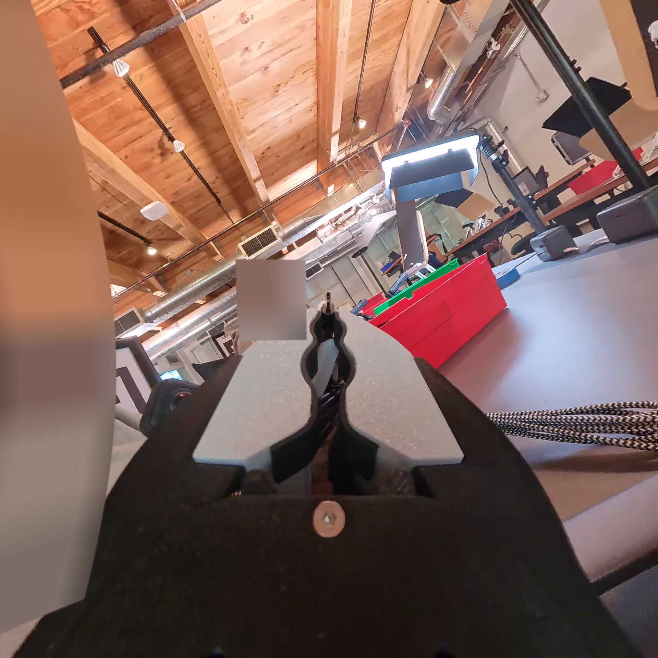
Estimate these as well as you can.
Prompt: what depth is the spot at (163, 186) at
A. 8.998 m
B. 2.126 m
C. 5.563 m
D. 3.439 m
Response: D

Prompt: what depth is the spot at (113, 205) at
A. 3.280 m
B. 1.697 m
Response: A

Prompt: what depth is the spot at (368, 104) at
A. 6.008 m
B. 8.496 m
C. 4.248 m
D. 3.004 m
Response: C

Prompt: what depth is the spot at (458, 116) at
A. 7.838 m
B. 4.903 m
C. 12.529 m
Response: B

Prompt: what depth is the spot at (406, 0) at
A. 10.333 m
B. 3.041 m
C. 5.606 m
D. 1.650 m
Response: B

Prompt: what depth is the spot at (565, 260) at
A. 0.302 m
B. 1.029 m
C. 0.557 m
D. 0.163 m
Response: C

